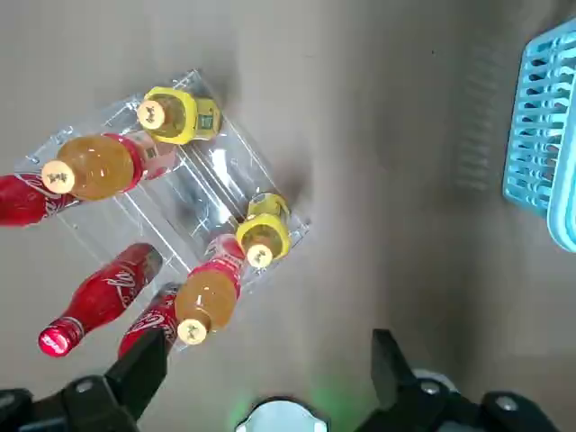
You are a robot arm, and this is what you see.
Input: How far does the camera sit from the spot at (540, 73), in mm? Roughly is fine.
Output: 494 mm.
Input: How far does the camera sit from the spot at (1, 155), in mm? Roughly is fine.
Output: 582 mm.
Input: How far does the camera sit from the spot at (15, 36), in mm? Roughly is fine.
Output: 534 mm.
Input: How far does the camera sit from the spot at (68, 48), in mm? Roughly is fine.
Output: 538 mm.
